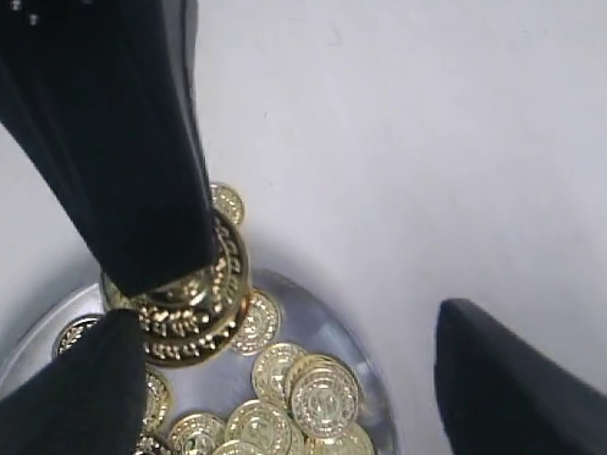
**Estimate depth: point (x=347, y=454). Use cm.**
30.7 cm.

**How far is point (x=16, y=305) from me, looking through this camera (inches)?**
12.2 in.

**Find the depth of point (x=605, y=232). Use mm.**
390 mm.

